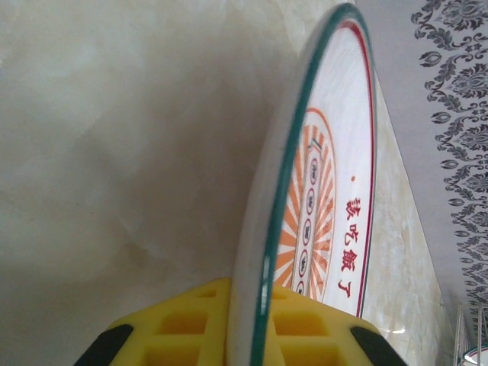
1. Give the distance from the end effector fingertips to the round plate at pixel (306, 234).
~57 millimeters.
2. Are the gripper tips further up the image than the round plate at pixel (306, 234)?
No.
